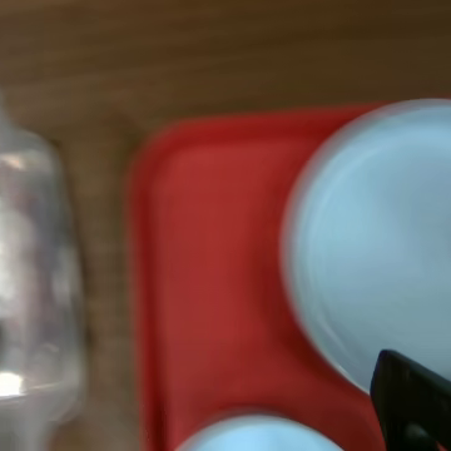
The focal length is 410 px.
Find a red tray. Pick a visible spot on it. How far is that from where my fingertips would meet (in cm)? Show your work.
Where the fingertips would meet: pixel (175, 370), depth ~ 9.5 cm
Red tray: pixel (231, 361), depth ~ 25.7 cm
Ahead = object depth - fingertip depth = 25.7 - 9.5 = 16.2 cm
Right of the fingertips ~ 3.3 cm
Down from the fingertips ~ 5.1 cm
Distance = sqrt(ahead**2 + right**2 + down**2) = sqrt(16.2**2 + 3.3**2 + 5.1**2) = 17.3 cm
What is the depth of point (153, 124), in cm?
27.1
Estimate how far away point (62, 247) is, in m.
0.262
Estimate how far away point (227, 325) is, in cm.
25.8
